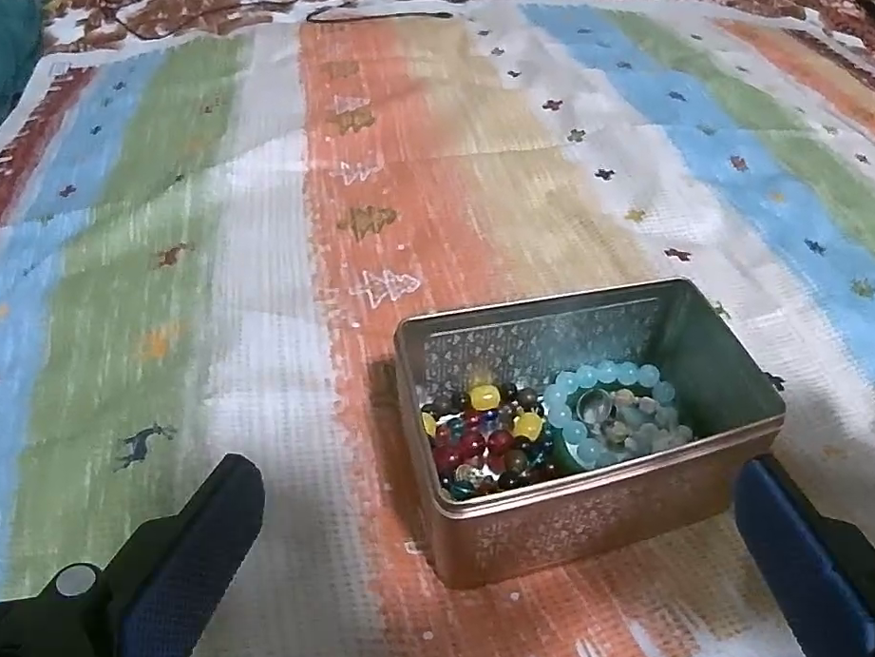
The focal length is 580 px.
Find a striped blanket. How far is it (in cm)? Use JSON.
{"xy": [179, 267], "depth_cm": 34.5}
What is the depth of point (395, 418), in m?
0.28
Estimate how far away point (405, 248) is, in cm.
37.7
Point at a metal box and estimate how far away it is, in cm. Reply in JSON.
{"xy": [495, 537], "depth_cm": 19.0}
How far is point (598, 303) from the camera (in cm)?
26.4
